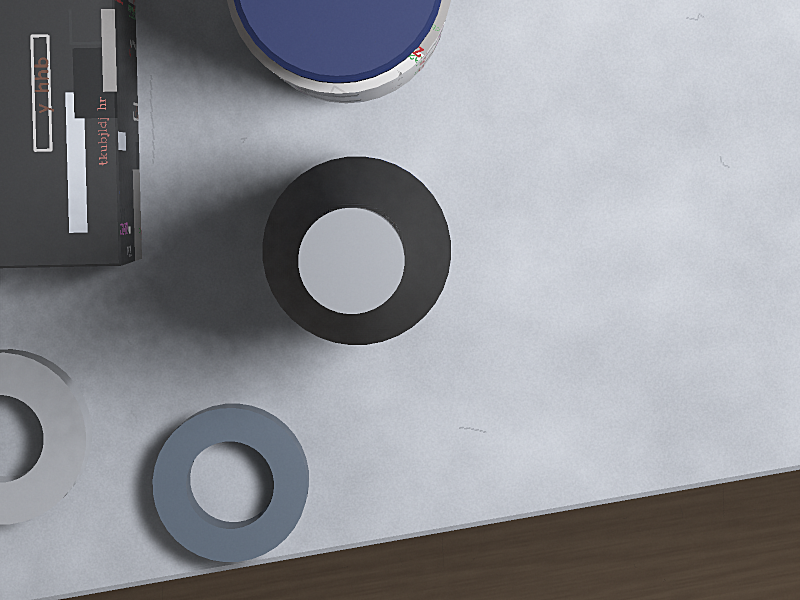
- Which would the camera see as farther away: the point at column 457, row 251 or the point at column 295, row 188?
A. the point at column 295, row 188
B. the point at column 457, row 251
- B
- Which would the camera see as farther away: the point at column 743, row 377 or the bottle at column 356, row 250?
A. the bottle at column 356, row 250
B. the point at column 743, row 377
- B
- Work out how far the point at column 266, row 423 is from the camera's viewpoint.
A. 29 cm
B. 16 cm
C. 96 cm
D. 53 cm
- C
- Please determine how far apart the point at column 162, row 224 and the bottle at column 356, row 250 are.
A. 41 cm
B. 24 cm
- B
- Distance of the point at column 162, row 224 from the lens?
A. 51 cm
B. 26 cm
C. 98 cm
- C
- Based on this photo, what's the distance between the point at column 333, row 99 and the point at column 743, row 377?
A. 9 cm
B. 40 cm
C. 19 cm
D. 83 cm
- C
